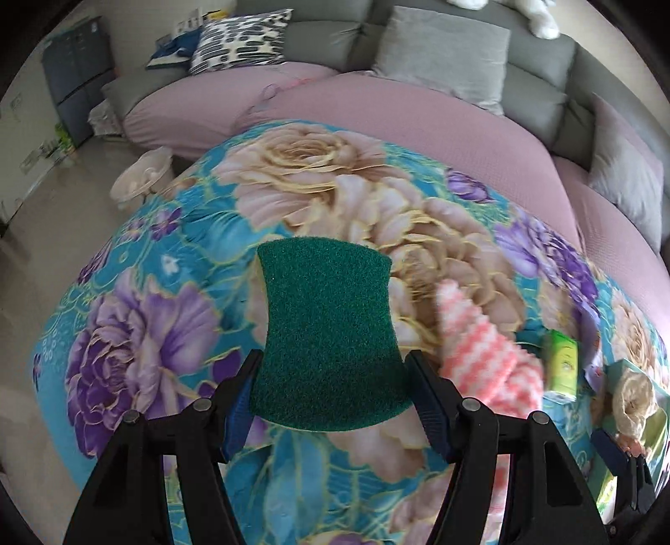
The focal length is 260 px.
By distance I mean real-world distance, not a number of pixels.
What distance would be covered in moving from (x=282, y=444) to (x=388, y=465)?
0.077 metres

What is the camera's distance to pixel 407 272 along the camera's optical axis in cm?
22.1

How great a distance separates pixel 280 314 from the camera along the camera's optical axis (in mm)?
105

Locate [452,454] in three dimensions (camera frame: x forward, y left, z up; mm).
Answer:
(58, -34, -48)

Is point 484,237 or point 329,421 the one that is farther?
point 484,237

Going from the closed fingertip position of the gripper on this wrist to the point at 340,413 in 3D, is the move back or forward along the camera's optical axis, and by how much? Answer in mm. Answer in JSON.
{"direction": "back", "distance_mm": 44}

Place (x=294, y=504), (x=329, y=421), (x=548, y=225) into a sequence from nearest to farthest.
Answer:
(x=329, y=421) → (x=294, y=504) → (x=548, y=225)

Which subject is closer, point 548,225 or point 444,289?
point 444,289

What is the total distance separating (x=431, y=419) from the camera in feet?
0.249

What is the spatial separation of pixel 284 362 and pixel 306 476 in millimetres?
113

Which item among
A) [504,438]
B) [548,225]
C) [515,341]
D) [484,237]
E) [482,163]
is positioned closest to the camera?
[504,438]

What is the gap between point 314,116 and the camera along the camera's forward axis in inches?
15.53

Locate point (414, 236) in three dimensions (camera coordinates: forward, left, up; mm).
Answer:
(241, -79, 51)

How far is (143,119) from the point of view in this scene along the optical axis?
1.932 ft

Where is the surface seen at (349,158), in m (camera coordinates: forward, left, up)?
(0.299, -0.020, 0.166)

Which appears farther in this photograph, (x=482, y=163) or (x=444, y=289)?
(x=482, y=163)

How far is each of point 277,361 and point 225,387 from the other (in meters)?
0.023

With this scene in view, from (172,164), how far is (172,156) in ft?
0.111

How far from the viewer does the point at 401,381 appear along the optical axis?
9.6 centimetres

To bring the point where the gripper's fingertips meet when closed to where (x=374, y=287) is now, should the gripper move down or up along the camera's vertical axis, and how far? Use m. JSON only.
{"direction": "up", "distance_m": 0.035}

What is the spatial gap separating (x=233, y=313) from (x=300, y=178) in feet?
0.549

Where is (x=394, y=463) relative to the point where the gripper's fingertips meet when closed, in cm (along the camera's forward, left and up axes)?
(2.0, -4.4, -9.0)

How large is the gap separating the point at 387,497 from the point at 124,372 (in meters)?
0.235

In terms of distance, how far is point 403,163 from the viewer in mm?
304

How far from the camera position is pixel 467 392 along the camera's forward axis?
0.151 meters

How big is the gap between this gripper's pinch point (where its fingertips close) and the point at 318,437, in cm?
7.5

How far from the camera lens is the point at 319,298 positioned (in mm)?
111
